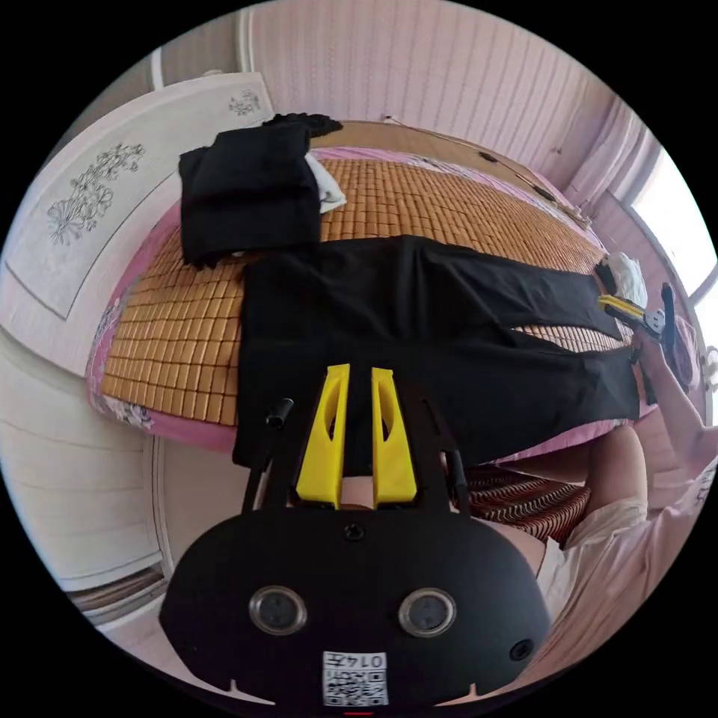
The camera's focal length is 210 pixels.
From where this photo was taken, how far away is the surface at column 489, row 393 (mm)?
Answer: I'd estimate 288 mm.
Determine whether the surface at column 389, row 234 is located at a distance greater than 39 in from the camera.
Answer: no
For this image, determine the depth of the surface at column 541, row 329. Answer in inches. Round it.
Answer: Depth: 14 in.
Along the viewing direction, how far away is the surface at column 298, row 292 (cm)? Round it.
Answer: Roughly 32 cm.
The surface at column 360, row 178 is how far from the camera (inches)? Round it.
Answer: The surface at column 360, row 178 sits about 19 in away.
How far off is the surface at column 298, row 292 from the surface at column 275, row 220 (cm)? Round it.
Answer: Close to 14 cm.
